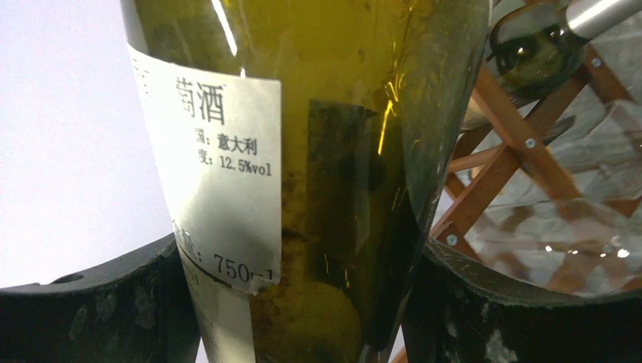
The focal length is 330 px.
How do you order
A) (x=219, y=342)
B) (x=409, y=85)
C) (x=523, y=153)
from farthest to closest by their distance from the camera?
1. (x=523, y=153)
2. (x=219, y=342)
3. (x=409, y=85)

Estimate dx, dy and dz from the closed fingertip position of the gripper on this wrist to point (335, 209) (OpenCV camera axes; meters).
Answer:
(0.009, -0.012, -0.084)

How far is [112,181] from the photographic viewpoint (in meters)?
0.396

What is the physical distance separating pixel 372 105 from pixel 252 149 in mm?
23

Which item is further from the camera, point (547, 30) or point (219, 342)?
point (547, 30)

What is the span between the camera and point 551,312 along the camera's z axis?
0.154ft

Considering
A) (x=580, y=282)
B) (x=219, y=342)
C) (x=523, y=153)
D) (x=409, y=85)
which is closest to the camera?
(x=409, y=85)

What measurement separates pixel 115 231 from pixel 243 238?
41.4cm

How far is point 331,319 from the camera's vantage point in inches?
3.07

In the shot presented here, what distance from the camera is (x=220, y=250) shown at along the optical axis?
7.2 centimetres

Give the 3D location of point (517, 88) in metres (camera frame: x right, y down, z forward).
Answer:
(0.159, -0.077, 0.260)

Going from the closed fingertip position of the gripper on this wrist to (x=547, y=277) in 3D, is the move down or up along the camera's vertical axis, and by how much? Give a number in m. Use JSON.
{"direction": "down", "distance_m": 0.054}

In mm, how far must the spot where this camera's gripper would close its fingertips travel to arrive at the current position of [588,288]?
209

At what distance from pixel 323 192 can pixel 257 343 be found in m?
0.045

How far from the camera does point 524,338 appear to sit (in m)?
0.054

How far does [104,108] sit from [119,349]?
39.3cm

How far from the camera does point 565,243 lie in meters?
0.213

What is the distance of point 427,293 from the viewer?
10.0 centimetres

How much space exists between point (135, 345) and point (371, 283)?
5.9 cm

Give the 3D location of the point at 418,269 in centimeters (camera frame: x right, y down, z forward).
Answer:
(3.2, 2.8, 10.5)

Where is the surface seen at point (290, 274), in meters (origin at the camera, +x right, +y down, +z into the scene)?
(-0.006, 0.020, 0.071)

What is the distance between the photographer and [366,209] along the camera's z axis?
0.068 metres

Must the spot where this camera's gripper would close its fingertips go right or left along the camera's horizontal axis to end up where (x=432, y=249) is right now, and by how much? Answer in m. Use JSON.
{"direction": "right", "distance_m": 0.041}

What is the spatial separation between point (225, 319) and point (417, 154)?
0.201 feet

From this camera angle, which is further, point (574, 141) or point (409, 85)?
point (574, 141)

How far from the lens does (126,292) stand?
0.075 metres

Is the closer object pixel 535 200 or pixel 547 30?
pixel 547 30
